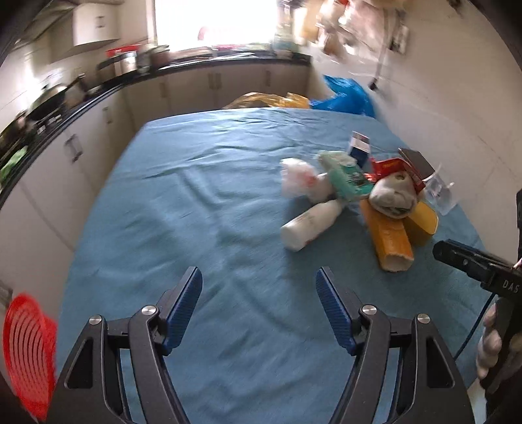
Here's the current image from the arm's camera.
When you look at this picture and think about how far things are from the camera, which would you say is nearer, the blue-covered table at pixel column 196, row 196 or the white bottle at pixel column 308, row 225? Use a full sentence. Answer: Checking the blue-covered table at pixel column 196, row 196 against the white bottle at pixel column 308, row 225, the one with less depth is the white bottle.
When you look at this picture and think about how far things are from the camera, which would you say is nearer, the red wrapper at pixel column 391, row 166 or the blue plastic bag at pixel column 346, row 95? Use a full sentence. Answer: Checking the red wrapper at pixel column 391, row 166 against the blue plastic bag at pixel column 346, row 95, the one with less depth is the red wrapper.
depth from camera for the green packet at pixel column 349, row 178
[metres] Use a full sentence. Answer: The green packet at pixel column 349, row 178 is at a depth of 0.210m.
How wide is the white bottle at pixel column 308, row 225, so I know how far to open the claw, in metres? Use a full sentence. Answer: Measured across, the white bottle at pixel column 308, row 225 comes to 0.028m.
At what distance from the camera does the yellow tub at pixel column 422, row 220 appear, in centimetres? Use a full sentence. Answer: From the lens, the yellow tub at pixel column 422, row 220 is about 20.3cm away.
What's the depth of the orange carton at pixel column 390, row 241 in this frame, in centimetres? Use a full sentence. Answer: From the viewpoint of this photo, the orange carton at pixel column 390, row 241 is 18.5cm away.
